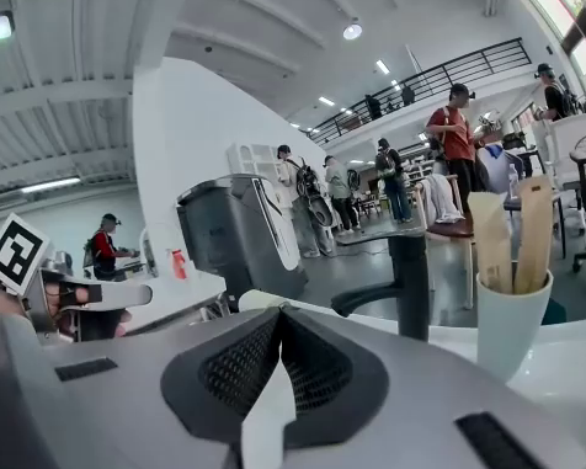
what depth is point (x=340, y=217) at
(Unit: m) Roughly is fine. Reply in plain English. Along the camera's viewing axis, point (x=340, y=217) is 3.49 meters out.
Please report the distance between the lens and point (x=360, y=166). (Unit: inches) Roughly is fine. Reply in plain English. The depth of point (x=360, y=166) is 278 inches.
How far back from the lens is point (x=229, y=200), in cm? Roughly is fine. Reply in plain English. Measured from the camera, point (x=229, y=200) is 110 centimeters away.
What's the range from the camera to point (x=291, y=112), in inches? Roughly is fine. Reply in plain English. The range from the camera to point (x=291, y=112) is 266 inches.
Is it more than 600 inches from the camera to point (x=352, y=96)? Nope.
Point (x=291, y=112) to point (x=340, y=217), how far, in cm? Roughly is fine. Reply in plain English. As the crow flies, point (x=291, y=112) to point (x=340, y=217) is 586 centimeters.
